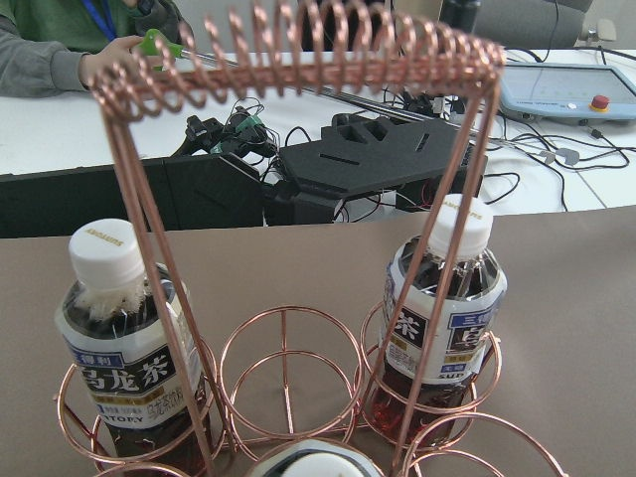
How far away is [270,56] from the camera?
9.9cm

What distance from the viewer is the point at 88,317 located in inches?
8.23

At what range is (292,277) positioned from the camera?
1.539 ft

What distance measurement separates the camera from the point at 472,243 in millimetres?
222

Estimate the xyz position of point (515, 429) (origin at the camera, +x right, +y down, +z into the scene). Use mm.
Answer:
(108, 104, 254)

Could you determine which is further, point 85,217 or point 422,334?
point 85,217

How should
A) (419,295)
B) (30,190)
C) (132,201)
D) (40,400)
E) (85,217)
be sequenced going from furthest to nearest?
(85,217) > (30,190) > (40,400) > (419,295) > (132,201)

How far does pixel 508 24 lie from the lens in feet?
5.858

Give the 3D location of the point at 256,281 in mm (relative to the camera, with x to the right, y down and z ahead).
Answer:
(-62, 41, 464)

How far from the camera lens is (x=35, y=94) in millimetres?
894

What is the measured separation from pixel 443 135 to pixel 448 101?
20.7 centimetres

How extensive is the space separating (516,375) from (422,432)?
0.195 meters

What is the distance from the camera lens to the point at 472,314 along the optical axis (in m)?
0.234

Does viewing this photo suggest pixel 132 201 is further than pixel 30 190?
No

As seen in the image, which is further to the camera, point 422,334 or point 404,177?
point 404,177

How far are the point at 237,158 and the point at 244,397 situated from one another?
27.9cm

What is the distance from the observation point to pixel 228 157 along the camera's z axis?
537 mm

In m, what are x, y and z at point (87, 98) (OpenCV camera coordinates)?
(-0.451, -0.279, 0.903)

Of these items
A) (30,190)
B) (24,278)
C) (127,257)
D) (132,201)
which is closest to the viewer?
(132,201)

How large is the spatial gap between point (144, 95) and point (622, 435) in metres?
0.434

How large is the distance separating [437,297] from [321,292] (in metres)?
0.301

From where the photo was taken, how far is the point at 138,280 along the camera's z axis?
0.211 metres

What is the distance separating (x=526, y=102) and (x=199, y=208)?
2.220ft
